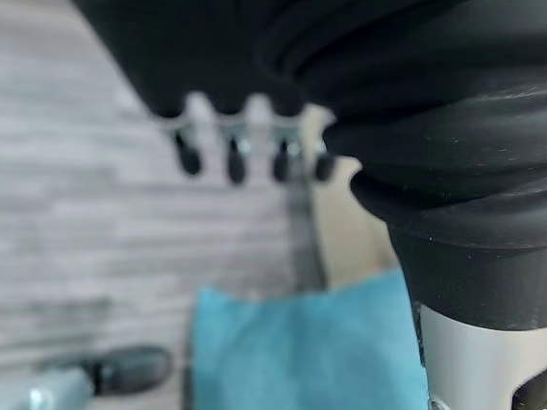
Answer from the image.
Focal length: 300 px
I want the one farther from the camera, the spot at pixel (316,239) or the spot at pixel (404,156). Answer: The spot at pixel (316,239).
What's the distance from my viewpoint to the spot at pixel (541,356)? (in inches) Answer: Around 3.1 inches.
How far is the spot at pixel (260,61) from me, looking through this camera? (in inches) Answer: Around 3.3 inches.
